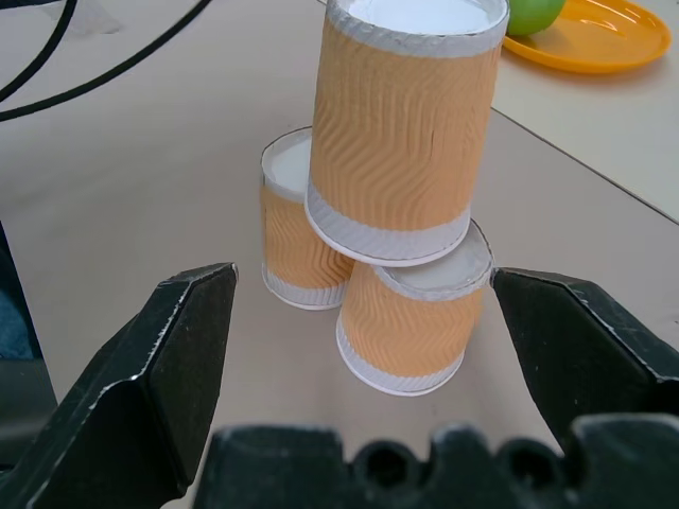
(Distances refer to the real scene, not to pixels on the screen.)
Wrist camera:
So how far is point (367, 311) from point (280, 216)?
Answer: Somewhere around 2.5 in.
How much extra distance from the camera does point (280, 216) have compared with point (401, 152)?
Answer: Estimated 2.8 in.
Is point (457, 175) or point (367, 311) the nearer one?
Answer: That would be point (457, 175).
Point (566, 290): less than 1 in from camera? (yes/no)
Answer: no
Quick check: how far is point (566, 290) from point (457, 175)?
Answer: The distance is about 3.1 in.
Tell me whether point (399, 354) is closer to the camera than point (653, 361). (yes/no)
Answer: no
